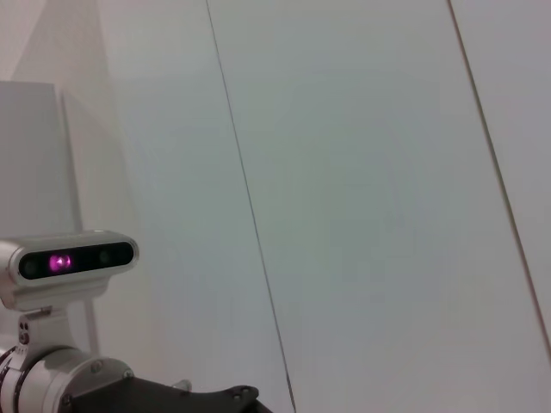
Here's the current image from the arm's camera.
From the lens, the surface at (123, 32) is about 103.9 cm away.
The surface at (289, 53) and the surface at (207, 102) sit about 20.7 cm from each other.
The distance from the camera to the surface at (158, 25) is 92.7 cm.
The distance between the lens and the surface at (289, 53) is 67.8 cm.
